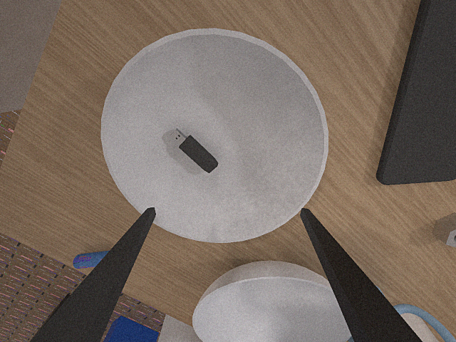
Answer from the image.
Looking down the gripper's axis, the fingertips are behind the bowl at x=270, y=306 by 7.3 cm.
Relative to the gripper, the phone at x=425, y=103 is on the right.
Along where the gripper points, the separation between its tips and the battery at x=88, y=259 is 7.8 cm.
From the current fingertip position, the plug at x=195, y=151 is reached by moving 3.0 cm to the left, 0.1 cm up and 7.9 cm forward.
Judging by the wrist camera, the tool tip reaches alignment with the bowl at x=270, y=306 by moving down.
